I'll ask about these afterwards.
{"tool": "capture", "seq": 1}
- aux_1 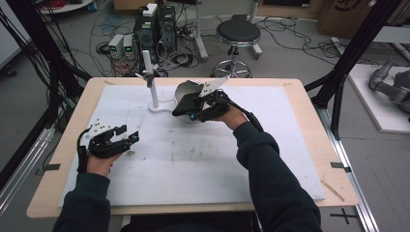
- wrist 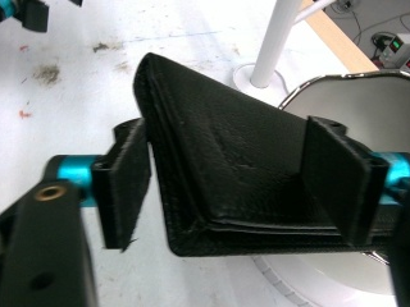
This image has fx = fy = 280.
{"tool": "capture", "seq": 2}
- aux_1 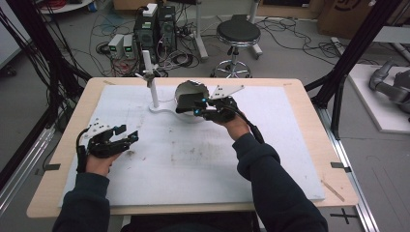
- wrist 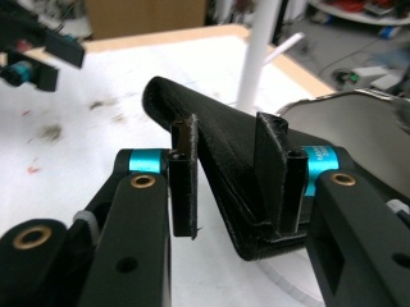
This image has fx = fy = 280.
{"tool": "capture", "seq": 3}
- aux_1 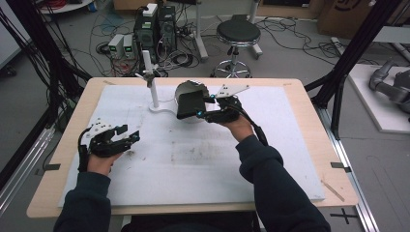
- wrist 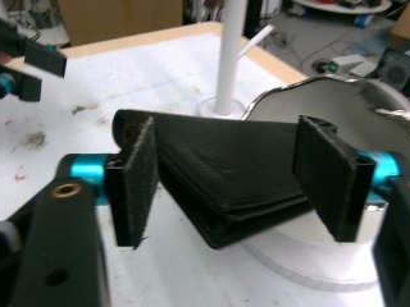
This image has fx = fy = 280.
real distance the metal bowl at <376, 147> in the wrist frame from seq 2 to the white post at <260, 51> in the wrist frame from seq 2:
133 mm
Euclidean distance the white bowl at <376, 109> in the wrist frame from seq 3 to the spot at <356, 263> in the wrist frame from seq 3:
116 mm
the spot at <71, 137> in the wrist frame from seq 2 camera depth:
304 mm
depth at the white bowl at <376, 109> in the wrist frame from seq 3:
181 mm
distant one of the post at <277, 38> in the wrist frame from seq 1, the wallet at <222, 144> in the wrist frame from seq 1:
the post
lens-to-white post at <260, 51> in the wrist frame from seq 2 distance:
267 mm
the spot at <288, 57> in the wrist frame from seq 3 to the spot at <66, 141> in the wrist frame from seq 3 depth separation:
1589 mm
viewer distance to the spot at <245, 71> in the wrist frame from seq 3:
439 mm
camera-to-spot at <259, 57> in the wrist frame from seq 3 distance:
491 mm
